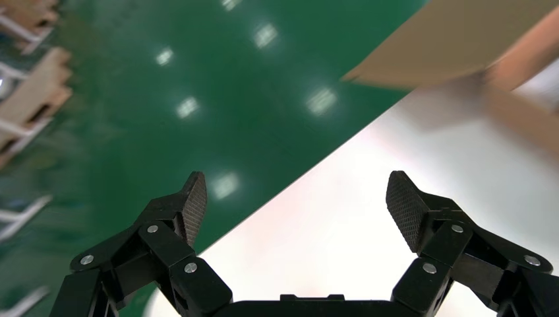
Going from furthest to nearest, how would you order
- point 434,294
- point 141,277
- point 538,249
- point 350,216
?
point 350,216 > point 538,249 > point 141,277 > point 434,294

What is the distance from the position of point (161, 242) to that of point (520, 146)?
0.929 ft

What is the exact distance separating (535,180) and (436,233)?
0.195 m

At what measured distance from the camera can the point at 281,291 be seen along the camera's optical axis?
28.2 centimetres

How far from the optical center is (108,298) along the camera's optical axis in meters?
0.090

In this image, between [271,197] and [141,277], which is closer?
[141,277]

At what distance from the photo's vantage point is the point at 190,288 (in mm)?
78

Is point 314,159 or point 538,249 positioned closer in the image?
point 538,249

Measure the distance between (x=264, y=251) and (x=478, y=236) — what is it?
232 millimetres

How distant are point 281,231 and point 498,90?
23.9cm

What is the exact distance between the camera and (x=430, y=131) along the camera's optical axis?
27.5 cm

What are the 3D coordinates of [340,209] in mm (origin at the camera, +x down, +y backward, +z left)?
(47, -286, -60)

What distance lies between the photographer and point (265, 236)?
1.021 ft

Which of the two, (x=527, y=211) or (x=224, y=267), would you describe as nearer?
(x=527, y=211)

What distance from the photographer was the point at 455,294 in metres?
0.221

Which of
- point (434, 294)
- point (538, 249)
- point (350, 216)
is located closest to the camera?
point (434, 294)

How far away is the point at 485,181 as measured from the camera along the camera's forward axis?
0.789 feet

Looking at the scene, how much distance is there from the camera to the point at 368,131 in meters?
0.303

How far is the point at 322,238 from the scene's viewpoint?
283mm

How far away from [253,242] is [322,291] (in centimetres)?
9.1

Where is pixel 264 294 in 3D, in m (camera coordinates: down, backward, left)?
(0.133, -0.289, 0.016)

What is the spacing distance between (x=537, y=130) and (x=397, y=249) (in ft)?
0.492

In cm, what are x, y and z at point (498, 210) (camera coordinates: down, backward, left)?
(3.9, -22.9, -17.6)
